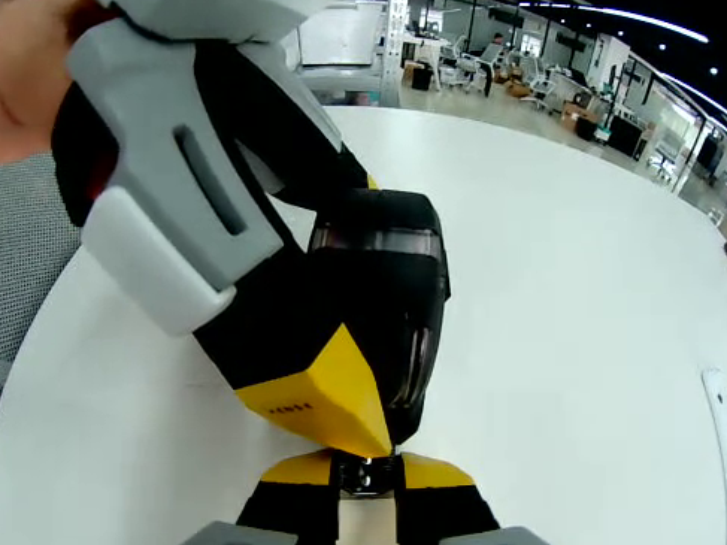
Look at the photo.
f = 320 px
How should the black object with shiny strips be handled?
Grip it gently but firmly by its sides, so it doesn't slip or get its glossy parts scratched.
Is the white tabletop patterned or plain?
The white tabletop looks plain, with no obvious pattern.
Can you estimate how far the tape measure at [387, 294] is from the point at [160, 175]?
approx. 63 mm
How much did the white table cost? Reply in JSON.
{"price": null, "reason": "The photo can't show what the table cost."}
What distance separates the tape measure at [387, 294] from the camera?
approx. 86 mm
